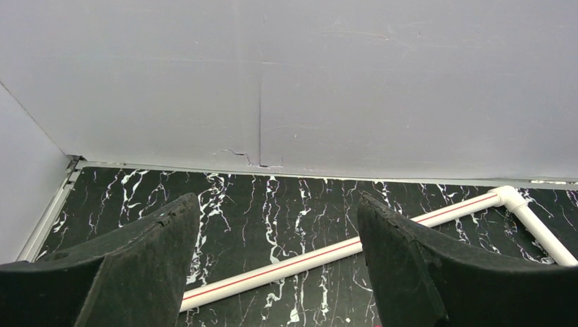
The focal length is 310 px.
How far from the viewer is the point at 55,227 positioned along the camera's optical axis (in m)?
0.51

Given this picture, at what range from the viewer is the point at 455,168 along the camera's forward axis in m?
0.61

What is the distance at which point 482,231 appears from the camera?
0.55m

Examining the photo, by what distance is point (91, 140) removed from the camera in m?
0.57

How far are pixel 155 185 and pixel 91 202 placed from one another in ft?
0.38

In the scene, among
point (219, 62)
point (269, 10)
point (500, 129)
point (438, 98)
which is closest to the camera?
point (269, 10)

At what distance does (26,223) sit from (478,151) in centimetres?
82.9

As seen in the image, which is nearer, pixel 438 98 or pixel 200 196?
pixel 438 98

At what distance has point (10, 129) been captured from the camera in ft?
1.58

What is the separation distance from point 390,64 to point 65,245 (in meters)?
0.59

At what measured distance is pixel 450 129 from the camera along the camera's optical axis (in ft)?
1.74

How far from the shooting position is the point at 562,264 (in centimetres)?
50.9

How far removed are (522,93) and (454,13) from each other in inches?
7.74

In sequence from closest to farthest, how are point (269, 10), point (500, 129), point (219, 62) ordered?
1. point (269, 10)
2. point (219, 62)
3. point (500, 129)

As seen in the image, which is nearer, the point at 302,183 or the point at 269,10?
the point at 269,10

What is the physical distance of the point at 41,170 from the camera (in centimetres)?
55.5

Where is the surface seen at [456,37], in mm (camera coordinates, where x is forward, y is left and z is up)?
(405, -222, 167)

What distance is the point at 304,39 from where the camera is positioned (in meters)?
0.41

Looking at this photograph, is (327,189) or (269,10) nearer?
(269,10)

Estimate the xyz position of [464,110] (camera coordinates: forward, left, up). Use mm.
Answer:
(496, -284, 87)

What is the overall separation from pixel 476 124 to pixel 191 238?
538mm

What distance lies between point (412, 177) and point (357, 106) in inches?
8.60

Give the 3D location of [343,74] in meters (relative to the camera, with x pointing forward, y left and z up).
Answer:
(0.448, -0.079, 0.131)
